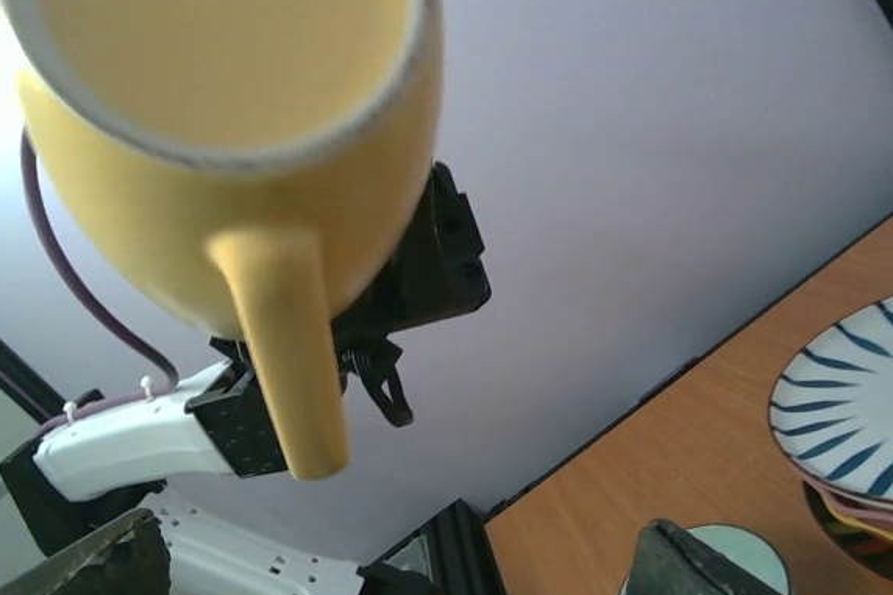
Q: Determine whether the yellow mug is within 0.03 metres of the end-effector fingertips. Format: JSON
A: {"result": false}
